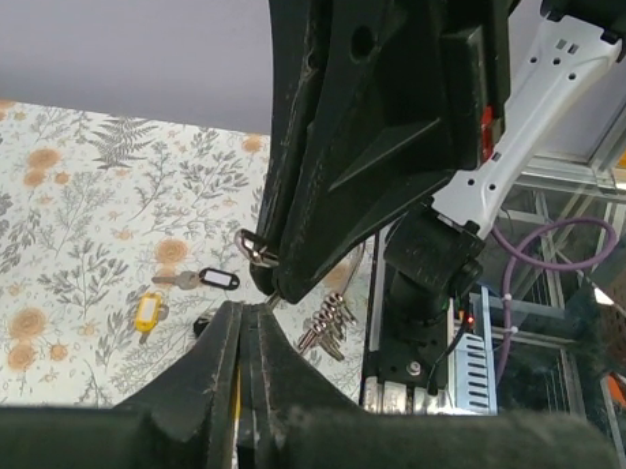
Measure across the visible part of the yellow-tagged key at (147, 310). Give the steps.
Real size ≈ 4.6 cm
Edges: (143, 332), (151, 293)
Size in pixels = √((151 - 143)² + (332 - 293)²) = 40 px
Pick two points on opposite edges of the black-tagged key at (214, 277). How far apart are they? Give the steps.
Real size ≈ 5.0 cm
Edges: (199, 273), (240, 285)
Size in pixels = √((240 - 199)² + (285 - 273)²) = 43 px
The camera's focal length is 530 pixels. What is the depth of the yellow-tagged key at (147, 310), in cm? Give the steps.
Distance = focal length × real size / size in pixels = 530 × 4.6 / 40 = 61.0 cm
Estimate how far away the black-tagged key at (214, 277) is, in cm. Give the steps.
Distance = focal length × real size / size in pixels = 530 × 5.0 / 43 = 61.6 cm
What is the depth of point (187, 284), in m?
0.62
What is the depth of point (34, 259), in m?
0.64
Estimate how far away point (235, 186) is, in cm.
72.3
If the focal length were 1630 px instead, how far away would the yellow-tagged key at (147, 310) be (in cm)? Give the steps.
Distance = focal length × real size / size in pixels = 1630 × 4.6 / 40 = 187.4 cm
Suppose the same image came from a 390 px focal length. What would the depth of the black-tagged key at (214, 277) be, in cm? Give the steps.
Distance = focal length × real size / size in pixels = 390 × 5.0 / 43 = 45.3 cm
